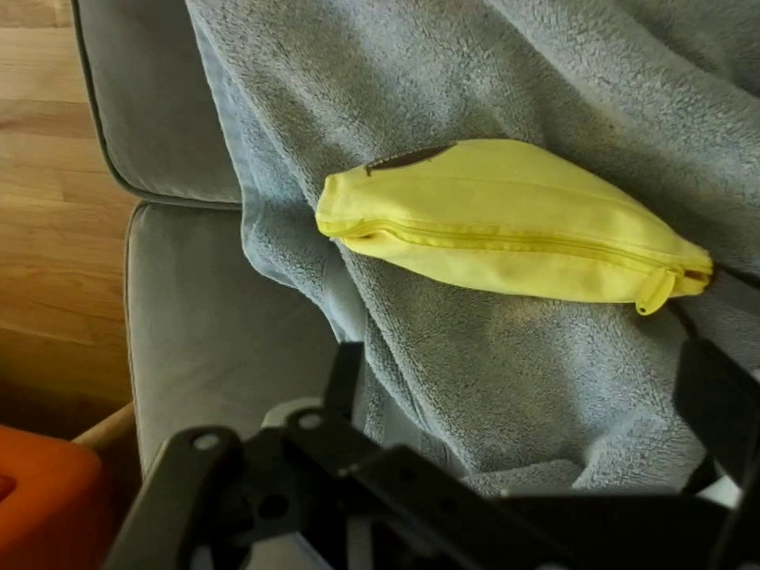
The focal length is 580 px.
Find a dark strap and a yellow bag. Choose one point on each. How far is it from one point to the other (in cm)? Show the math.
Dark strap: pixel (752, 293), depth ≈ 25.8 cm
Yellow bag: pixel (515, 218), depth ≈ 28.7 cm
Difference in the image plane ≈ 10.7 cm
Depth difference = 28.7 − 25.8 = 2.9 cm
Total distance = √(difference in the image plane² + depth difference²) = √(10.7² + 2.9²) = 11.1 cm
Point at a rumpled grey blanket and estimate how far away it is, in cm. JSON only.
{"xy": [570, 389], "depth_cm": 34.0}
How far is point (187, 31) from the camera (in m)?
0.377
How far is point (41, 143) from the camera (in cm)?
104.1
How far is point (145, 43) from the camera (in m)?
0.394
